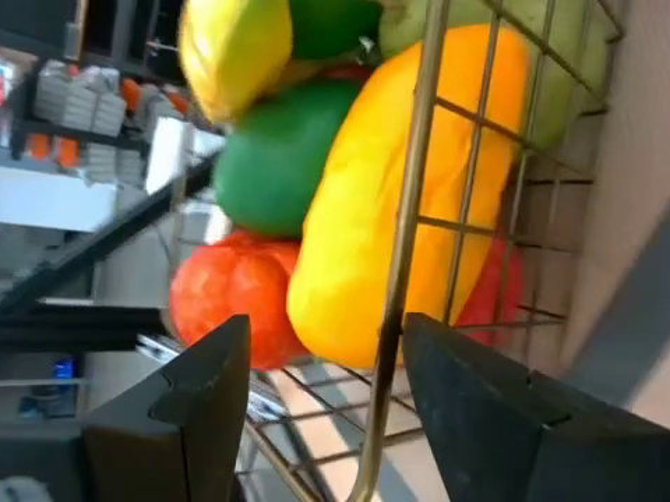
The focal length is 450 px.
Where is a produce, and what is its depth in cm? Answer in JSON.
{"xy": [270, 166], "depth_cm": 18.2}
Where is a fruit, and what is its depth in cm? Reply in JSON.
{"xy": [232, 278], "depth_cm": 20.4}
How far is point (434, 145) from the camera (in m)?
0.140
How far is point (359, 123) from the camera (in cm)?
15.8
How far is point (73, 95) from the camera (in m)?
2.127
